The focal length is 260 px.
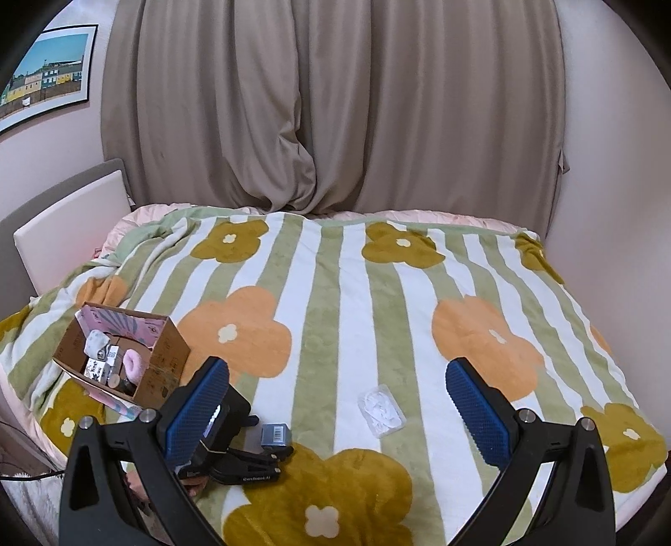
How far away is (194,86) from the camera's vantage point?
0.718 metres

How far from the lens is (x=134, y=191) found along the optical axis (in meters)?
1.024

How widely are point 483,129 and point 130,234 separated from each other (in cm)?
141.5

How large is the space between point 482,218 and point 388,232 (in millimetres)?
518

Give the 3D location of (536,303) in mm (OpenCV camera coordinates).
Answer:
(534, 47, 529)

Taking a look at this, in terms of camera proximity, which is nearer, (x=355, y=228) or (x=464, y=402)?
(x=464, y=402)

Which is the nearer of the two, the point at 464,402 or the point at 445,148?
the point at 464,402

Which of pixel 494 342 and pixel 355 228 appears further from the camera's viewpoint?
pixel 355 228

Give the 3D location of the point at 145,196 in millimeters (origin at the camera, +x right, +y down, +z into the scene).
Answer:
(-1037, -488, 1058)

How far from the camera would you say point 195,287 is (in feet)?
1.964

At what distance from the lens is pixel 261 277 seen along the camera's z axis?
2.087 ft

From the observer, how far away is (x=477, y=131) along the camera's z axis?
0.777 meters

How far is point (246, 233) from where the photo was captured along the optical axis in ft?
2.672

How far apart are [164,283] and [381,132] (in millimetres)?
903

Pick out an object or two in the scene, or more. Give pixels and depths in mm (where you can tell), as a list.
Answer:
- headboard [67,219]
- blanket [319,319]: 516 mm
- cardboard box [120,351]: 394 mm

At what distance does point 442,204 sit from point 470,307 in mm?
649

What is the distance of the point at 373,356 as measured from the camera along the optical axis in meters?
0.451

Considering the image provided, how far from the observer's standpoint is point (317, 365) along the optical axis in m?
0.440
